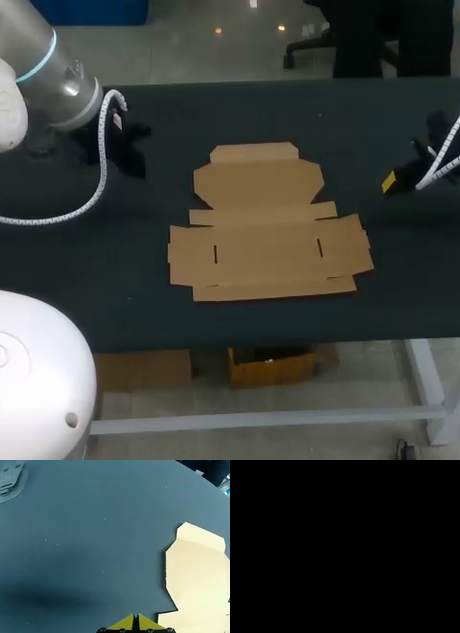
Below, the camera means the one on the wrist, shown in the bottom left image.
Find the distance between the box at (199, 595) and the camera.
241 mm
Tell me how far into the scene the table at (51, 549) sits, measured from the camera.
197 mm
So how far away from us is pixel (148, 583) in this picture?
220 mm
camera to pixel (78, 560) distance pls
203 mm
Distance of pixel (67, 560) from the lens?
198 mm
distance from the table at (51, 549) to pixel (217, 610)?
380 mm
nearer the camera? pixel (217, 610) or pixel (85, 588)
pixel (85, 588)
